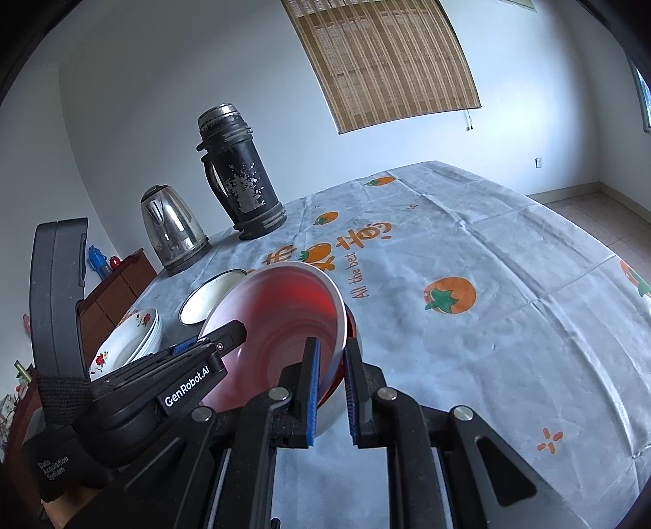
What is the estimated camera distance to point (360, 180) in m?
0.711

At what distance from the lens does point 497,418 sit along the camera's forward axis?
11.6cm

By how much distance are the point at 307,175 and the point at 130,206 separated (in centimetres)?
175.4

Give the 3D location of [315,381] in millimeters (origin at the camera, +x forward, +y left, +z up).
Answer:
(92, 5, -39)

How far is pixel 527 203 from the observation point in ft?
0.984

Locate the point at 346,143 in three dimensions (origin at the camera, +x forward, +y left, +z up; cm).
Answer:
(159.4, -12.8, 97.2)

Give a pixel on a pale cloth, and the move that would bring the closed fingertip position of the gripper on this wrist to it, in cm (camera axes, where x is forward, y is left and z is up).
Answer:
(488, 326), offset (4.8, -13.4, -0.2)

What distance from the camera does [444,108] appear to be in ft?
4.562

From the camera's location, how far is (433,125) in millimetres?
1479

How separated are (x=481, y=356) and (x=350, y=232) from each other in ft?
0.988

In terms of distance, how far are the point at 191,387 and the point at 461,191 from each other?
508 millimetres

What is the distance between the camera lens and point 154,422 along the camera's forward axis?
63mm

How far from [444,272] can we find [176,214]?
25.47 inches

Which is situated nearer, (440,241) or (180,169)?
(440,241)

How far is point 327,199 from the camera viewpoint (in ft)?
2.092

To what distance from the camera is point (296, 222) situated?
56.5cm

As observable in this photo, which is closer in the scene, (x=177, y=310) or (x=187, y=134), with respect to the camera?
(x=177, y=310)

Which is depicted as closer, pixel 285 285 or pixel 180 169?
pixel 285 285

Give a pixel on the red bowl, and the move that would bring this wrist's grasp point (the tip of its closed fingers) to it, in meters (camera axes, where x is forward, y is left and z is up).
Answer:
[281,309], offset (0.060, 0.037, 0.014)

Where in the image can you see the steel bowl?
(334, 411)
